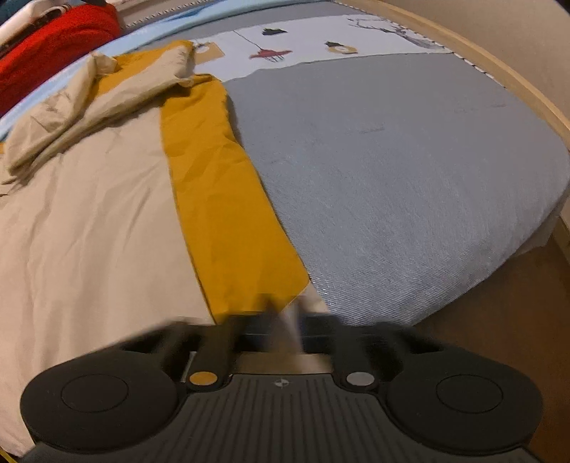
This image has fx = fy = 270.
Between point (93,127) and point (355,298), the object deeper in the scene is point (93,127).
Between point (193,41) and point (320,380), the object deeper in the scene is point (193,41).
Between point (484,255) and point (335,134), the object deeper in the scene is point (335,134).
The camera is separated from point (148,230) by 19.9 cm.
